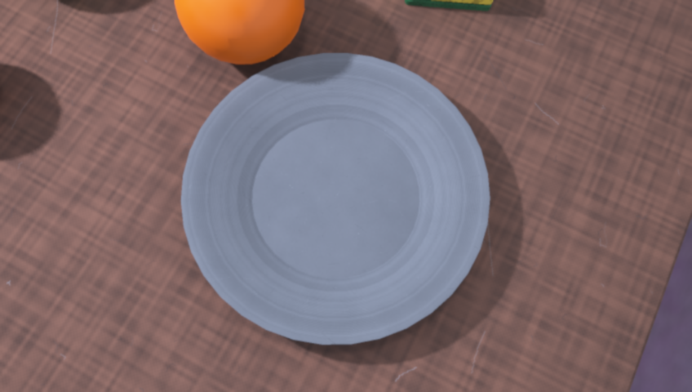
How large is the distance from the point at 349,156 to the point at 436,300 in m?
0.101

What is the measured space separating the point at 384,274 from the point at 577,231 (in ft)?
0.383

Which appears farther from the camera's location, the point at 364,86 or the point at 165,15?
the point at 165,15

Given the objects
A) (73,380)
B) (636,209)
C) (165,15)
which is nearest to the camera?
(73,380)

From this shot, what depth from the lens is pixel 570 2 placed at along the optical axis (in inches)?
16.00

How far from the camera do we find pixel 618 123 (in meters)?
0.378

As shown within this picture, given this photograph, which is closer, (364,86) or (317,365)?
(317,365)

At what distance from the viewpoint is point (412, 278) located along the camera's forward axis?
334 millimetres

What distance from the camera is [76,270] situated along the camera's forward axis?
34.7 cm

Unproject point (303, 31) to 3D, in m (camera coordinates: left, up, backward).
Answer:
(0.028, 0.108, -0.398)

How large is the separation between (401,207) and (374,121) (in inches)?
2.22

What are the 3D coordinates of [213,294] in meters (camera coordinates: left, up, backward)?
(0.075, -0.055, -0.342)

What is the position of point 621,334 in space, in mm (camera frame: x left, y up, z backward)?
(-152, -76, -336)

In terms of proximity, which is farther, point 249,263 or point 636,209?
point 636,209

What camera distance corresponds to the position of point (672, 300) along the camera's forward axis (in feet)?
1.508

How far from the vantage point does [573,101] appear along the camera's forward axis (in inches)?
15.05

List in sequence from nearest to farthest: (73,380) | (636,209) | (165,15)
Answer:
(73,380), (636,209), (165,15)

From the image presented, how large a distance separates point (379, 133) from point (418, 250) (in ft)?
0.252

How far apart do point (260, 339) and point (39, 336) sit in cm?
12.2

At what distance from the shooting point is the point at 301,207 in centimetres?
35.5

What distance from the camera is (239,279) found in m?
0.330

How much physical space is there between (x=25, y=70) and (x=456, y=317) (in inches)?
12.13

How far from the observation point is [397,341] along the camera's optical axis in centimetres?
33.4
